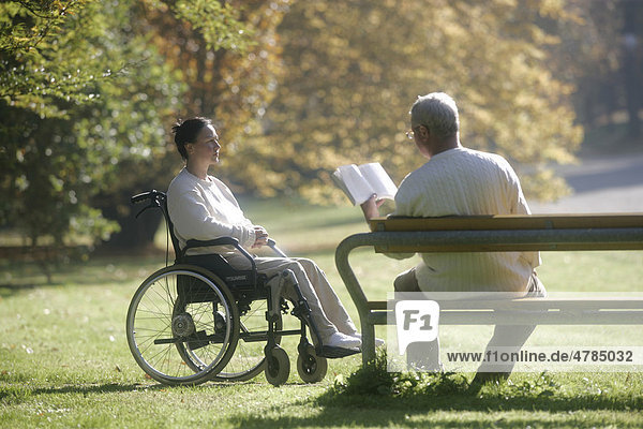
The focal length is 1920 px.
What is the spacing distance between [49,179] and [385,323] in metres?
19.1

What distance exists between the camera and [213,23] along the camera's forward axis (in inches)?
603

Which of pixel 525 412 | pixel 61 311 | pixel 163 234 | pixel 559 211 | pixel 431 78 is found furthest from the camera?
pixel 163 234

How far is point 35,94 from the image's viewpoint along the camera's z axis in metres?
14.4

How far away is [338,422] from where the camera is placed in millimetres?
8703

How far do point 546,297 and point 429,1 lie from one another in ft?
92.9

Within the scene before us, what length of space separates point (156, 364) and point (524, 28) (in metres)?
28.9

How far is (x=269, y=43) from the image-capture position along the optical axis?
108ft

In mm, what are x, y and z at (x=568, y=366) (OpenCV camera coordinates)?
(1501, 921, 11648)

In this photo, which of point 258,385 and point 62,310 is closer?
point 258,385

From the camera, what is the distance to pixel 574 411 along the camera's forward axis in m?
8.89

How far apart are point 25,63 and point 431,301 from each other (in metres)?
7.37

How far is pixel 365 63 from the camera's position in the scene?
38.1 metres

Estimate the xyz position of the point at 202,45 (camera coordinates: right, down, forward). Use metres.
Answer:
(-2.14, -3.02, 34.31)

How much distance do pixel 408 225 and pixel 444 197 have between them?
28 cm

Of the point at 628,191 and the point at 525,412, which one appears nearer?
the point at 525,412

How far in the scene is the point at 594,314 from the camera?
9320 millimetres

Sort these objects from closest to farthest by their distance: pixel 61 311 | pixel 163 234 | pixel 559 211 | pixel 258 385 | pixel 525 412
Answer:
1. pixel 525 412
2. pixel 258 385
3. pixel 61 311
4. pixel 559 211
5. pixel 163 234

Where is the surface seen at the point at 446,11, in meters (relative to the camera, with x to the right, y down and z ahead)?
(2.47, -4.01, 37.87)

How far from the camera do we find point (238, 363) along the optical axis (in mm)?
13391

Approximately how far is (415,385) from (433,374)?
8.3 inches

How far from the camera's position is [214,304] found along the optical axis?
11.7m
